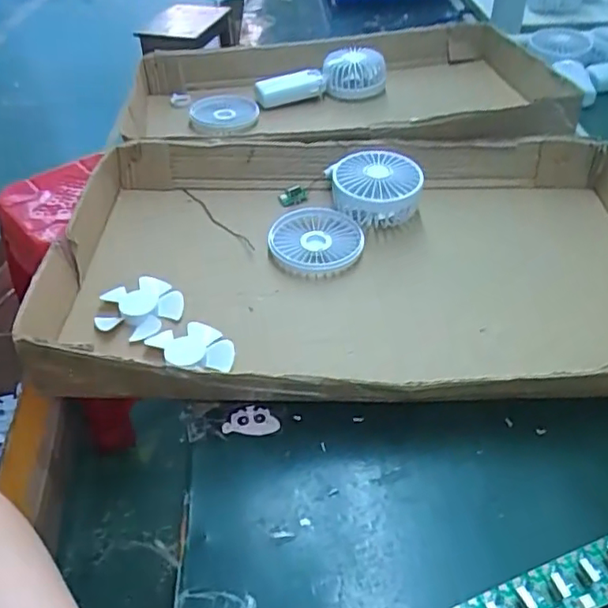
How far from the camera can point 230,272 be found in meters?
0.575

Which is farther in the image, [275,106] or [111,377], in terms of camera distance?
[275,106]

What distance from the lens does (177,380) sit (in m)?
0.408

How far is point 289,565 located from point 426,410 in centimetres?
14.8

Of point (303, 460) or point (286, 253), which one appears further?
point (286, 253)

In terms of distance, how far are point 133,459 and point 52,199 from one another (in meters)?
0.557

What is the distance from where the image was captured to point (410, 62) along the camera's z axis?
2.855ft

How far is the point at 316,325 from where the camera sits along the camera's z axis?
65.1 centimetres

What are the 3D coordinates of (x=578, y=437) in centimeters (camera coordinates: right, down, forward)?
(18.8, 9.1, 41.3)

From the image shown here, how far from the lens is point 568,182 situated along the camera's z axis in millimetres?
625

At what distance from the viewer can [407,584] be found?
1.135ft

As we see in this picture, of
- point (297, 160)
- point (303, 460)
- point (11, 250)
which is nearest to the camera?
point (303, 460)

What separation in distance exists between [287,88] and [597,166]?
40.5 cm

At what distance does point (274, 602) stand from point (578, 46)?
34.21 inches

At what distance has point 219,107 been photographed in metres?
0.806

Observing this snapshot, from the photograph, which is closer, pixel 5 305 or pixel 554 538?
pixel 554 538

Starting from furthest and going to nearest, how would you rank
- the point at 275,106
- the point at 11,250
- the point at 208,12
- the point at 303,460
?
the point at 208,12, the point at 11,250, the point at 275,106, the point at 303,460

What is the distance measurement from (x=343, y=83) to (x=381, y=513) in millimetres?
608

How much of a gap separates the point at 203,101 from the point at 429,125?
330mm

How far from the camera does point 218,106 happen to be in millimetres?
805

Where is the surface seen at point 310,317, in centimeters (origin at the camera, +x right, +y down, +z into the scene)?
(0.7, 1.4, 63.5)

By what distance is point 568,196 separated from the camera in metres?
0.625

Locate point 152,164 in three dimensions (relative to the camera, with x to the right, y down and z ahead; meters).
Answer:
(-0.158, -0.145, 0.620)
